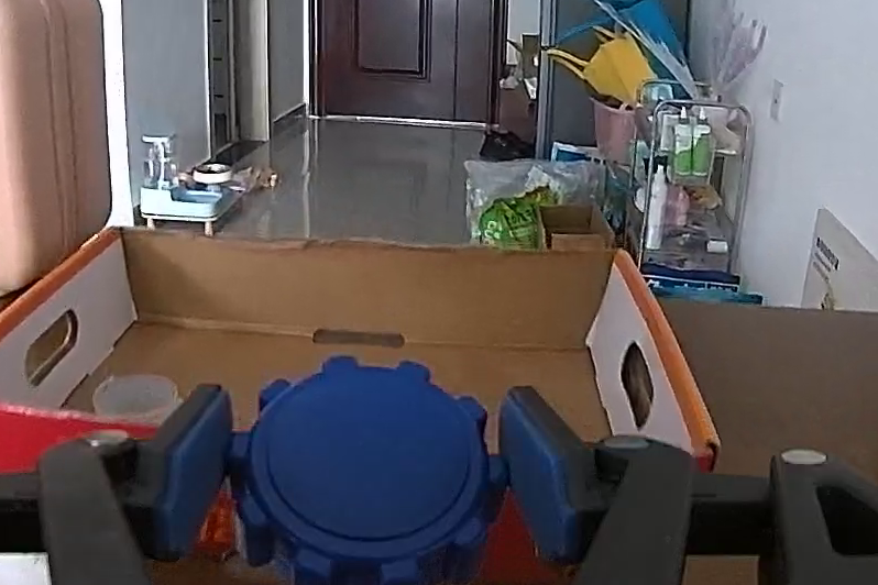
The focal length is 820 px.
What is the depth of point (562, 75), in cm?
296.8
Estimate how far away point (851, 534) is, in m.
0.075
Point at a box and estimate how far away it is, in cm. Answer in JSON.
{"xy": [239, 312], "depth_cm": 53.7}
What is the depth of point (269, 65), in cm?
425.0
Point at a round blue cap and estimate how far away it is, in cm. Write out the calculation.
Location: (366, 482)
Edges: (232, 478), (501, 497)
Span in pixels = sqrt((501 - 232)**2 + (497 - 478)**2) = 270 px
Real span ~ 4.1 cm
Depth = focal length * real span / span in pixels = 820 * 4.1 / 270 = 12.5 cm
